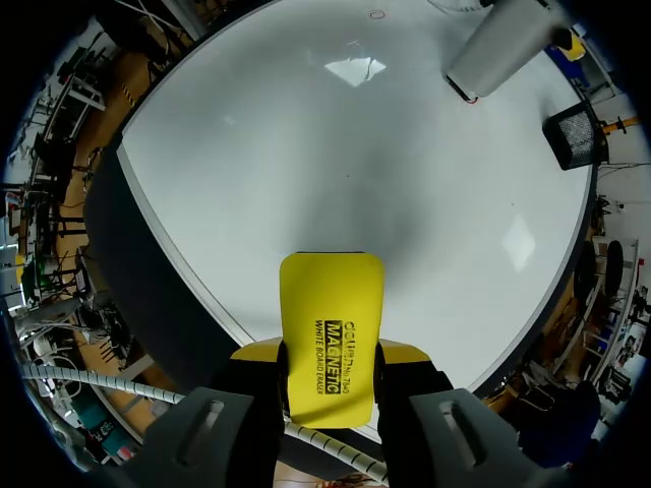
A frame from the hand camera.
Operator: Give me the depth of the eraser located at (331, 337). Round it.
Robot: 4 inches
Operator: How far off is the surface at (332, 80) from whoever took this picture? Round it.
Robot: 6 inches
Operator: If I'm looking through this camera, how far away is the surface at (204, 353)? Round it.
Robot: 7 inches
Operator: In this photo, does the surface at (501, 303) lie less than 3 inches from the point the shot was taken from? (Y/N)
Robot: N
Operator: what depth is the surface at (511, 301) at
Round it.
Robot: 7 inches
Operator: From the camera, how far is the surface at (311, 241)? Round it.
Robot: 7 inches
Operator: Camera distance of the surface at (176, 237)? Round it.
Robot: 7 inches
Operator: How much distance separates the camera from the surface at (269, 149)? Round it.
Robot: 7 inches
